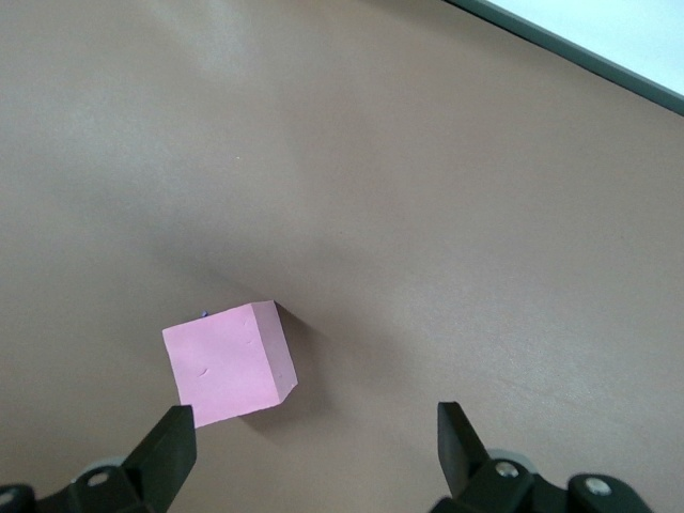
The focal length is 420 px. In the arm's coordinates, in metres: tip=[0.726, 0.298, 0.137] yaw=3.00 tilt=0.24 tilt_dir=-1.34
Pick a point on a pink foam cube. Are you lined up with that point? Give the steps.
Pink foam cube: pixel (231, 362)
Going straight down, the gripper lands at: (345, 360)
Offset right in the picture ~ -0.063 m
Offset up in the picture ~ 0.007 m
Picture right, in the arm's axes = (cos(yaw), sin(yaw)) = (cos(3.00), sin(3.00)) = (-0.990, 0.141)
Picture up, in the arm's axes = (-sin(yaw), cos(yaw)) = (-0.141, -0.990)
Move = offset right * picture right + offset up * picture up = -0.063 * (-0.990, 0.141) + 0.007 * (-0.141, -0.990) = (0.061, -0.016) m
Target = tip + move = (0.726, 0.298) + (0.061, -0.016) = (0.787, 0.282) m
Distance to move = sqrt(0.061**2 + (-0.016)**2) = 0.063 m
Lined up (within 0.02 m)? 0.063 >= 0.02, so no
